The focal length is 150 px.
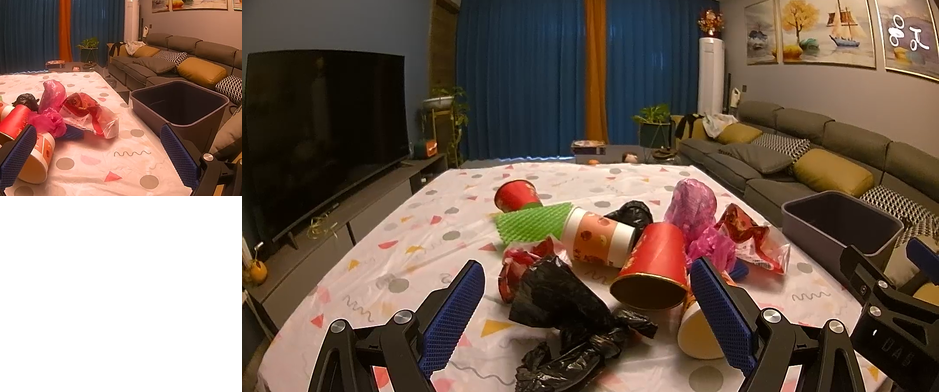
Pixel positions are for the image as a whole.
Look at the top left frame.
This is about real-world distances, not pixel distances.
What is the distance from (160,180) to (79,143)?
0.174m

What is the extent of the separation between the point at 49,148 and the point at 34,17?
11.275 ft

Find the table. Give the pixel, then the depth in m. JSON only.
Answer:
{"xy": [98, 180], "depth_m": 0.218}

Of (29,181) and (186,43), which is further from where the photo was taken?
(186,43)

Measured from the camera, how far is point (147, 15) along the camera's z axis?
10.187 ft

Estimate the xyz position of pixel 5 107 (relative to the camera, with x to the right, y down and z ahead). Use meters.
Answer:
(-0.252, 0.026, 0.261)

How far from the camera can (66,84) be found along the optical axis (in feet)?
1.980

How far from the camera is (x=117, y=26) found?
3391 millimetres

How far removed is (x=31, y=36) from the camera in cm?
268.2

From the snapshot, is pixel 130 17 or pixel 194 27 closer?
pixel 194 27

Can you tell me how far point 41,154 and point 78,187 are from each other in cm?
7.8

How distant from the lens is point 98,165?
0.248m

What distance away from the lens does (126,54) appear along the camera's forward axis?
2885 millimetres

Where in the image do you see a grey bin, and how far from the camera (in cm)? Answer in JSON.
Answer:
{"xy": [181, 105], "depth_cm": 52.5}

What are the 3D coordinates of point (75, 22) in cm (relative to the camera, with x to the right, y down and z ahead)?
(-97.7, -169.1, 297.0)

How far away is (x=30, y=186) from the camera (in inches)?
6.91

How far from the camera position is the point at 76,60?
3.294m

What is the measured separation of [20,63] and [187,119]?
11.395 ft

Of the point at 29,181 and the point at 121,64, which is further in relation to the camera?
the point at 121,64
